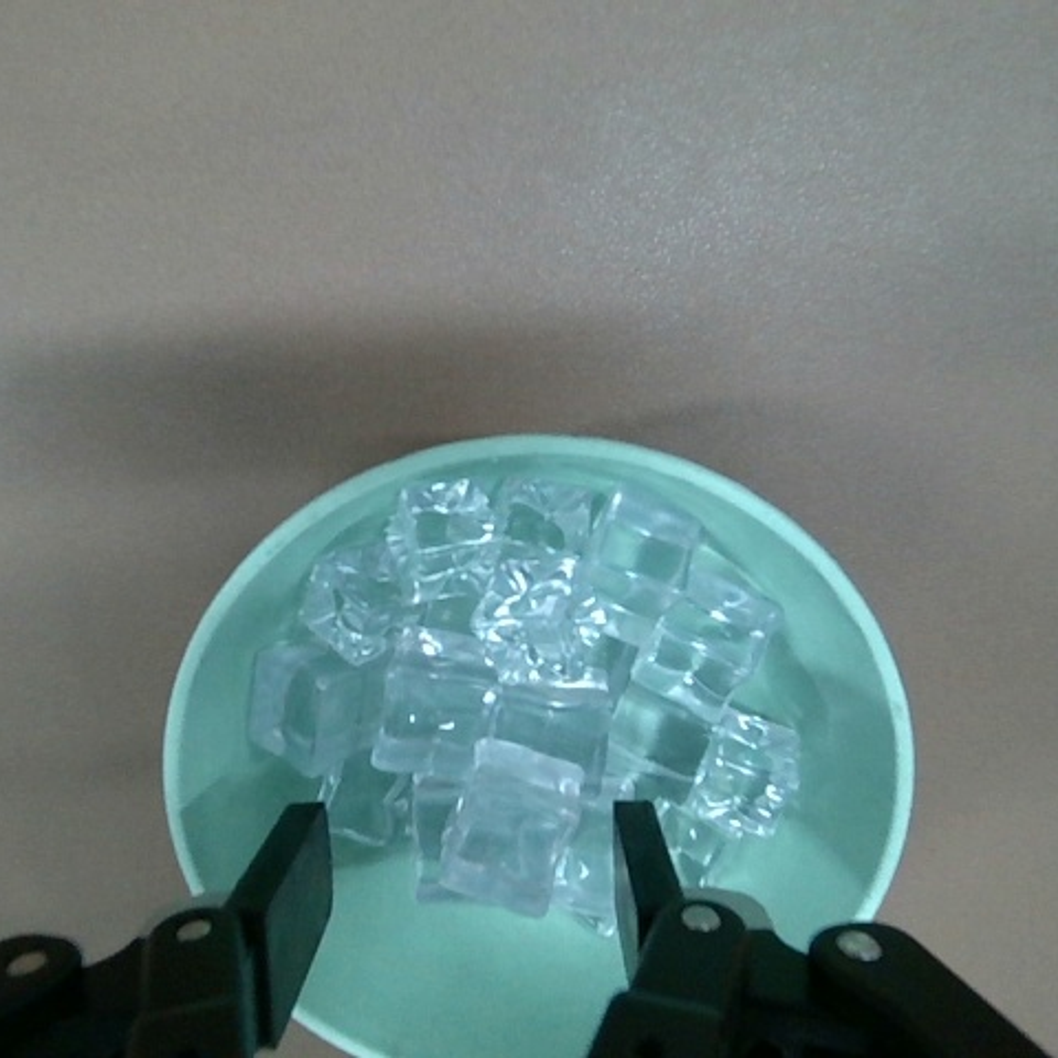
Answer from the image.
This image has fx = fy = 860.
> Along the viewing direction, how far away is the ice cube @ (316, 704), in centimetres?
About 17.2 cm
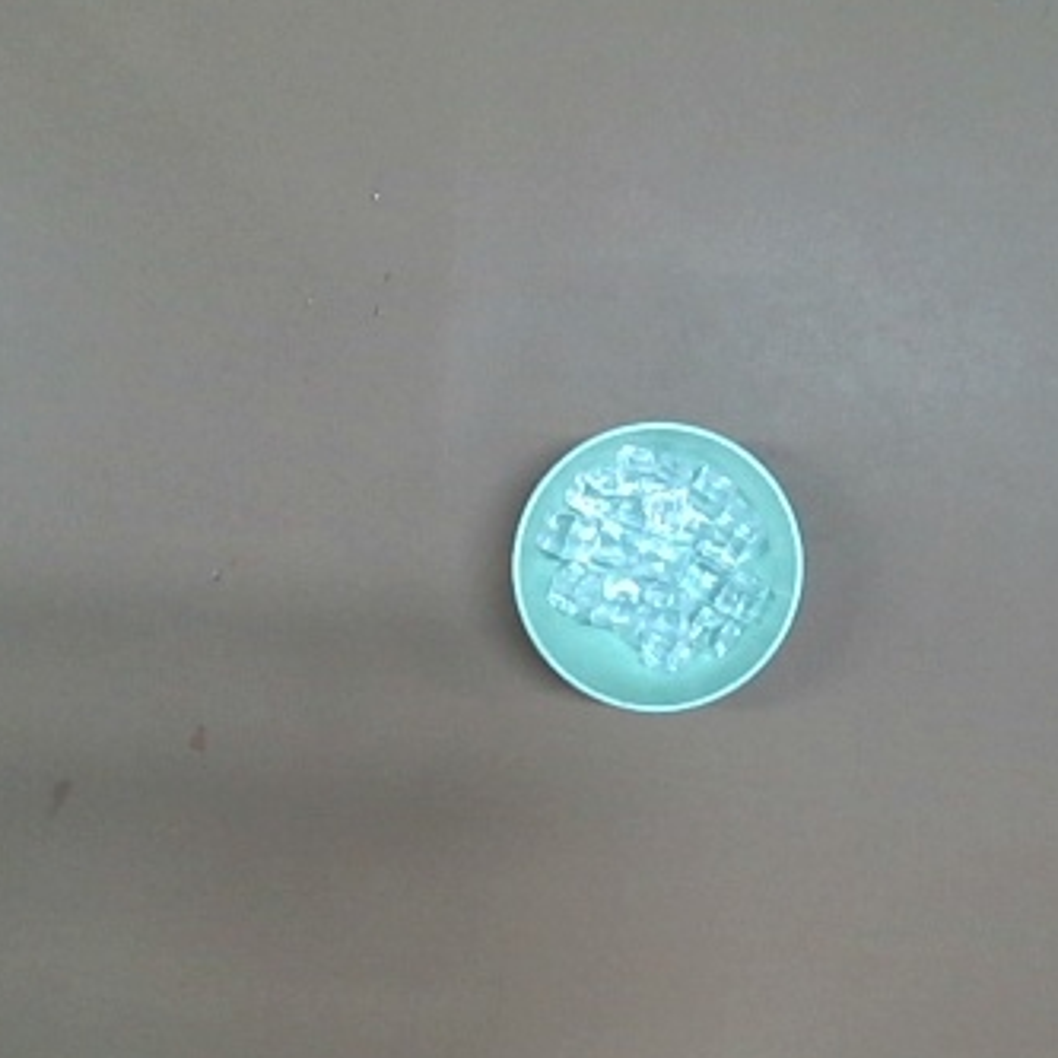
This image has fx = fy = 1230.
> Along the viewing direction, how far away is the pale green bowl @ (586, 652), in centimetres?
About 59.4 cm
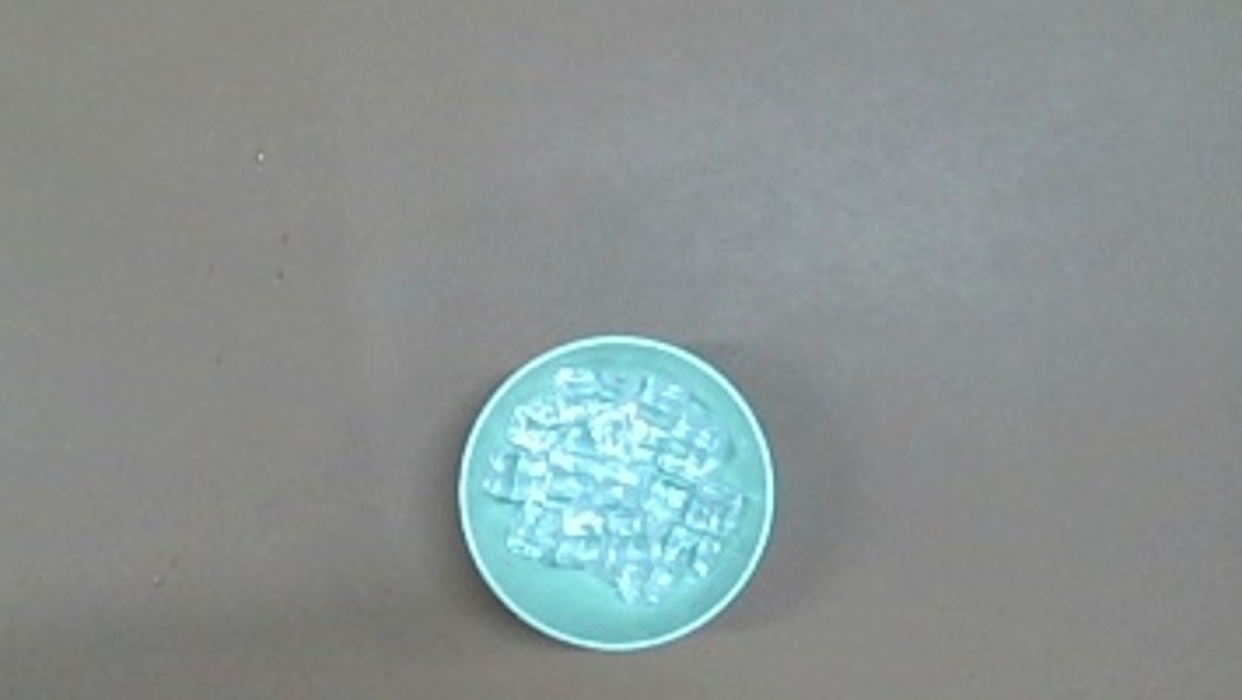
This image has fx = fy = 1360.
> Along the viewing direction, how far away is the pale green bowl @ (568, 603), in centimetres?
About 60.3 cm
